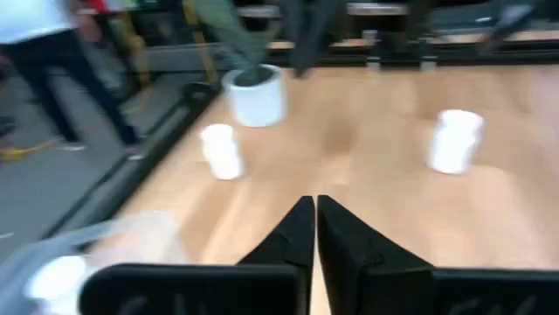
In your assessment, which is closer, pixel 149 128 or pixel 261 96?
pixel 261 96

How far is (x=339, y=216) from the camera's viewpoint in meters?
0.084

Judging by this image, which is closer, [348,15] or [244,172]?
[348,15]

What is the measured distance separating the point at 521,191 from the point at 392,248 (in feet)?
1.137

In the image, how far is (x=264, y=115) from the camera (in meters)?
0.467

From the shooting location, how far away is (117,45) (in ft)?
8.022

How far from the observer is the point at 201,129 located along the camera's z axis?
0.497m

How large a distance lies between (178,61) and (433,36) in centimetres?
294.9

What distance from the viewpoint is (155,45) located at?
10.967 feet

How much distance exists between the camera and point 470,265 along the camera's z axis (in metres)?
0.258

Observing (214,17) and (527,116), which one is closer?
(214,17)

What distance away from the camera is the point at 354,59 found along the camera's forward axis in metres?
0.609

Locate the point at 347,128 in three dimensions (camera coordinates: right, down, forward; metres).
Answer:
(0.102, -0.051, 0.444)

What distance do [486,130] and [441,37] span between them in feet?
1.066

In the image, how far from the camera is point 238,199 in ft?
1.180

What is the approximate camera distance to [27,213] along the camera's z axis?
1.557m

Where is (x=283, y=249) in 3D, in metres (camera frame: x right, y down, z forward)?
(0.000, 0.020, 0.065)

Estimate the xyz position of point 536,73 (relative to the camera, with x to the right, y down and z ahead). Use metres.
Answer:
(0.449, -0.154, 0.495)

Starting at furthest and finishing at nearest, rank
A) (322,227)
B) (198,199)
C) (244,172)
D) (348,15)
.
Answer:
(244,172) → (198,199) → (348,15) → (322,227)

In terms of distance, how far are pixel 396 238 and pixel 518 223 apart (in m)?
0.124

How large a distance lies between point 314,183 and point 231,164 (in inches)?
4.40

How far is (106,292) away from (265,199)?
319mm

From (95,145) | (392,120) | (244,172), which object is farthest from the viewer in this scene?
(95,145)
